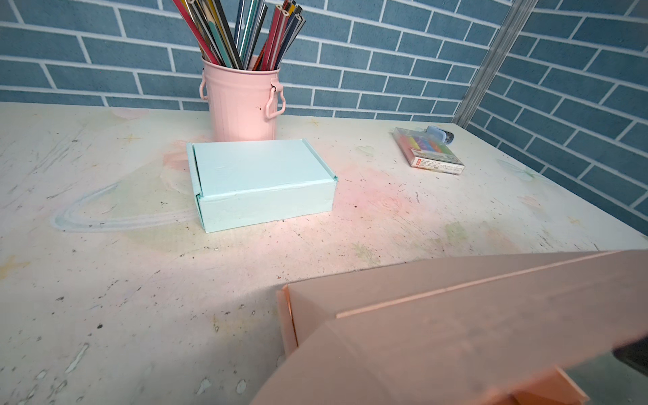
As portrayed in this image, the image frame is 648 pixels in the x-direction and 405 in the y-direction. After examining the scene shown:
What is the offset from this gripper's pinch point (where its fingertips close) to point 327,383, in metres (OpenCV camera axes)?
(0.005, -0.004, -0.024)

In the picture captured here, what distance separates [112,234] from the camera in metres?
0.219

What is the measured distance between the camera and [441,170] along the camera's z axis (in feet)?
1.404

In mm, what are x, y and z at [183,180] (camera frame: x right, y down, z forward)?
(-170, -49, 292)

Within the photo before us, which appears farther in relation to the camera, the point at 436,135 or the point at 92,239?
the point at 436,135

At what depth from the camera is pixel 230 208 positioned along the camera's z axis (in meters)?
0.231

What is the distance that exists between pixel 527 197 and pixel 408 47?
0.408 meters

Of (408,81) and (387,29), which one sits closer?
(387,29)

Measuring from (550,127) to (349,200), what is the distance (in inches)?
23.47

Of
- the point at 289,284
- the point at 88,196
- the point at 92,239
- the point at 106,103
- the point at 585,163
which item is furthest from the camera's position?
the point at 585,163

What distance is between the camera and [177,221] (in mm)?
242

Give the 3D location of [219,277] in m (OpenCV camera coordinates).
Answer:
(-0.086, 0.047, 0.204)

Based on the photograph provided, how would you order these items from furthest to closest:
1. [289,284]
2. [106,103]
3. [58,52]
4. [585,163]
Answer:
[585,163] > [106,103] > [58,52] > [289,284]

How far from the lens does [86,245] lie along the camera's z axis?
0.206 metres

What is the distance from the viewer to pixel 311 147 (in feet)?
1.036

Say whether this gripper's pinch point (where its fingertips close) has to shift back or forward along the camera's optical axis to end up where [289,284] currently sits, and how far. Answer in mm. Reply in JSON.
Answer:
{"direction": "forward", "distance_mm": 97}

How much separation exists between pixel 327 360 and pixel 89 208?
295 mm

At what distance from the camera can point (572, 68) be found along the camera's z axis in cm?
50.4

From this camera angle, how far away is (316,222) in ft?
0.897

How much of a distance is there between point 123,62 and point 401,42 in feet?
1.875

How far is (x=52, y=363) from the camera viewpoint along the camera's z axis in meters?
0.144

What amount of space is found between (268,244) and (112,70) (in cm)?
44.6

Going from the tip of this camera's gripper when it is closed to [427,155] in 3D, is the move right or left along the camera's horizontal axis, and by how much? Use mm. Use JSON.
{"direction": "right", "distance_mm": 212}

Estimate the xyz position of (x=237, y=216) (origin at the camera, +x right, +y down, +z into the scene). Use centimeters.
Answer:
(-8.2, -0.4, 24.0)

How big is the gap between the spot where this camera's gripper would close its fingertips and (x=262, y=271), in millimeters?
131

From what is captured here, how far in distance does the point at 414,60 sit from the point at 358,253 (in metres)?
0.561
